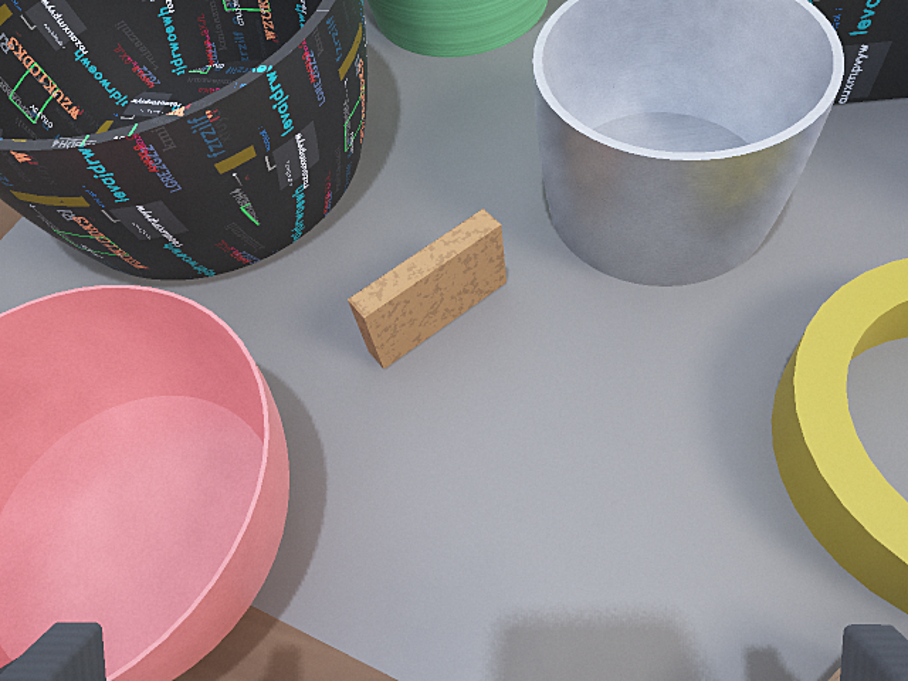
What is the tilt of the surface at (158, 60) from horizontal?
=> Approx. 72°
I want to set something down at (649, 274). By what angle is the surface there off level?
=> Approx. 82°
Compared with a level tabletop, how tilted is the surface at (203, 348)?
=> Approx. 77°
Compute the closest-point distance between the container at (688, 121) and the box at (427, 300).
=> Approx. 2.2 cm
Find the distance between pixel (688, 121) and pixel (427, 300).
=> Approx. 12.5 cm
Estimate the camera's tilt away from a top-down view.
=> Approx. 33°
